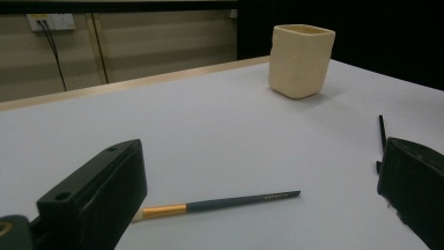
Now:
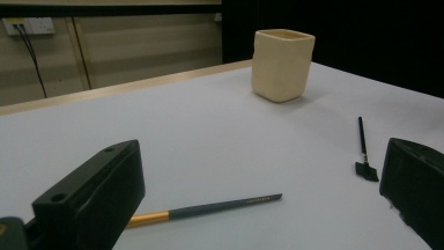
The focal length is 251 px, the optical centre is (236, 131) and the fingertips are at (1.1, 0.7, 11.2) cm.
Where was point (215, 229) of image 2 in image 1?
[232, 224]
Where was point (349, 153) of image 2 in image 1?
[370, 152]
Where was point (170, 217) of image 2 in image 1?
[187, 210]
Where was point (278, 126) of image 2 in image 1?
[295, 123]
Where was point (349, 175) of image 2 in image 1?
[369, 174]
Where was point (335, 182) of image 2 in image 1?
[355, 181]
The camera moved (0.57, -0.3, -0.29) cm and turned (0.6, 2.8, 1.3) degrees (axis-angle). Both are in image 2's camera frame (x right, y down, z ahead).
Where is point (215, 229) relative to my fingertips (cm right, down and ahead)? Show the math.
In image 1: (232, 224)
Lens distortion: small
With the camera's turn undone = (232, 224) rotated by (-0.6, -2.8, -1.3) degrees = (222, 227)
Parallax in x = 222 − 215 = 7 px, too small to triangulate
Estimated depth ≈ 21.3 cm
Right of the camera = (x − centre x) × depth ÷ focal length = (215 − 236) × 21.3 ÷ 251 = -1.8 cm
Down from the camera = (y − centre y) × depth ÷ focal length = (229 − 131) × 21.3 ÷ 251 = 8.3 cm
From the fingertips = (right, down, depth) − fingertips = (-1.8, 8.3, 21.3) − (1.1, 0.7, 11.2) = (-2.9, 7.6, 10.1) cm
Is that point where the fingertips would close? no
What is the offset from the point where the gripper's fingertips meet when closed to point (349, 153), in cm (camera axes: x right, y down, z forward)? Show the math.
In image 1: (370, 152)
Lens distortion: small
With the camera's turn undone = (370, 152) rotated by (-0.6, -2.8, -1.3) degrees = (355, 151)
Parallax in x = 355 − 349 = 6 px, too small to triangulate
Estimated depth ≈ 32.5 cm
Right of the camera ≈ 14.8 cm
Down from the camera ≈ 2.8 cm
From the fingertips = (right, down, depth) − fingertips = (14.8, 2.8, 32.5) − (1.1, 0.7, 11.2) = (13.7, 2.1, 21.3) cm
Is that point where the fingertips would close? no
